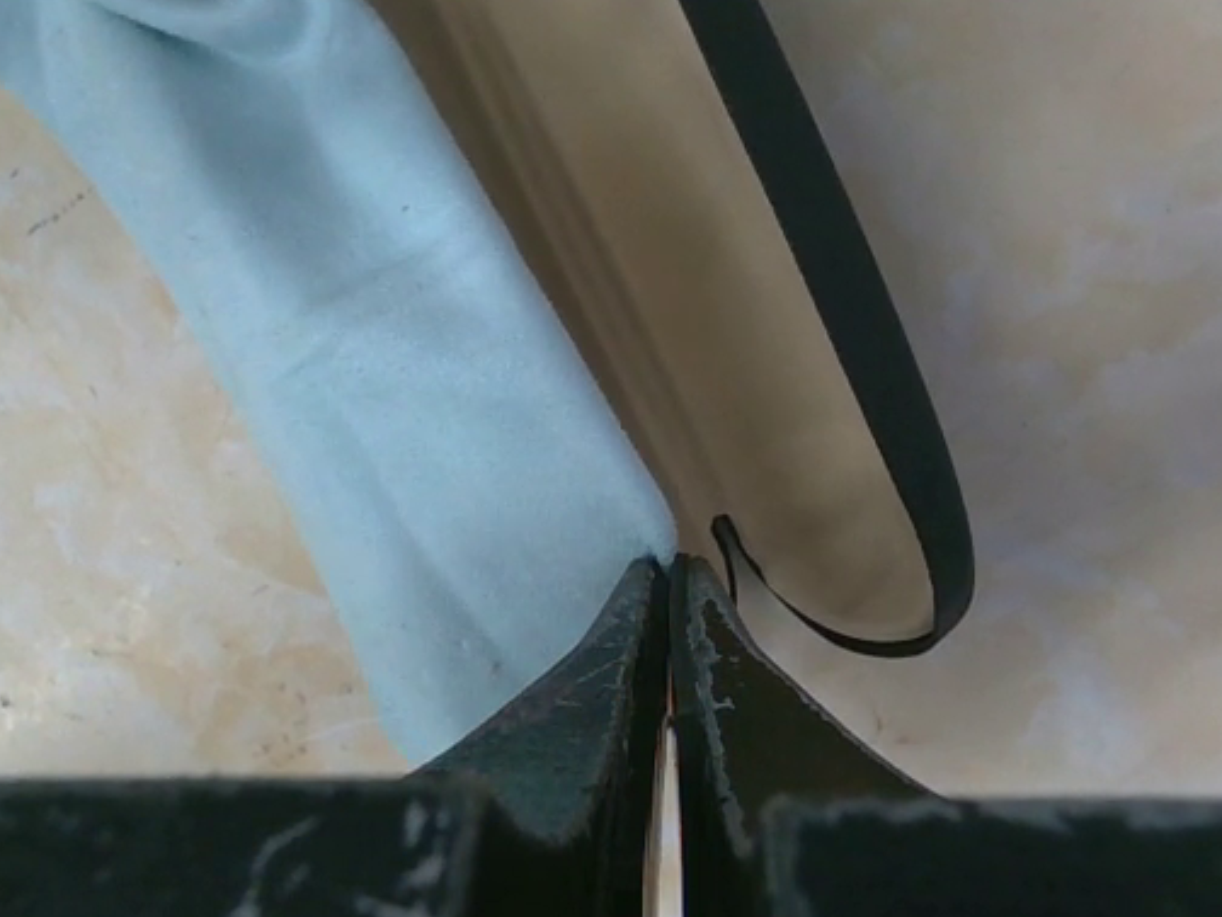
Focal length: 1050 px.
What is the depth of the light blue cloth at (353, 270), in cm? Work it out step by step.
Actual size ≈ 4.7 cm
Edges: (210, 358), (482, 193)
Size in pixels = sqrt((482 - 210)^2 + (358 - 193)^2) = 318 px
Distance = focal length * actual size / size in pixels = 1050 * 4.7 / 318 = 15.5 cm
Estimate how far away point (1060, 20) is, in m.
0.17
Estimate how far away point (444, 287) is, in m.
0.15
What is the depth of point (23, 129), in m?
0.21
